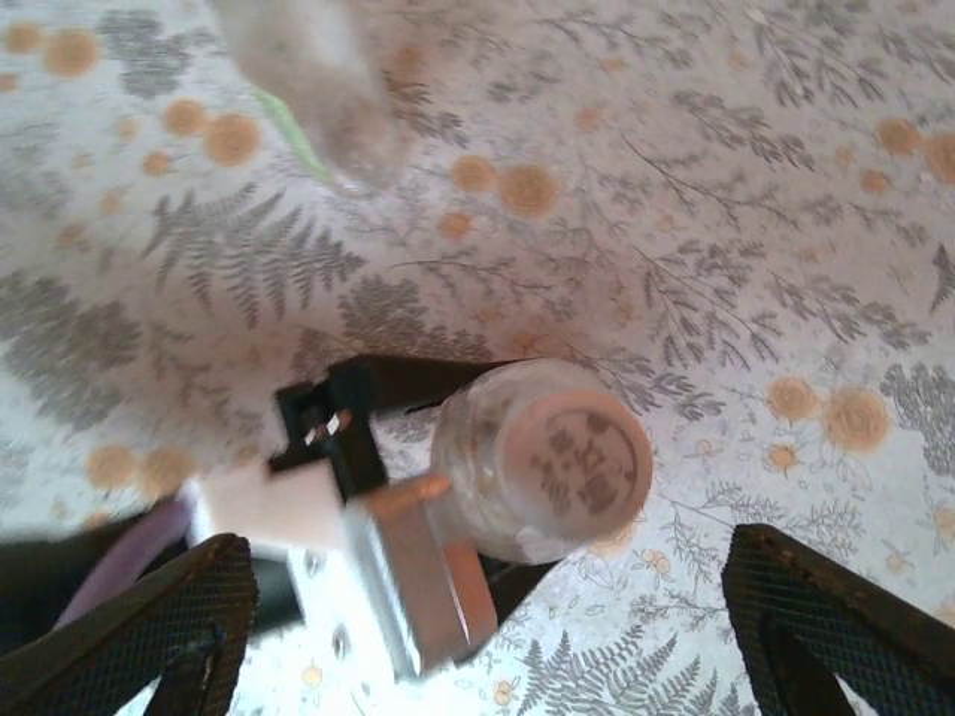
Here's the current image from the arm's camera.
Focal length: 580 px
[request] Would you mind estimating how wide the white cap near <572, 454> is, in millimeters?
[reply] 30 mm.
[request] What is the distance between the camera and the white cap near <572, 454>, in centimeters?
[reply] 11.3 cm.
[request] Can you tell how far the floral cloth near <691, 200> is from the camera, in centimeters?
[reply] 39.4 cm.
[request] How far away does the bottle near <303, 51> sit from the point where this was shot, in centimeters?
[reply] 27.3 cm.
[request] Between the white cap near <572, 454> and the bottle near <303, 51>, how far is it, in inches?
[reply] 9.9 in.
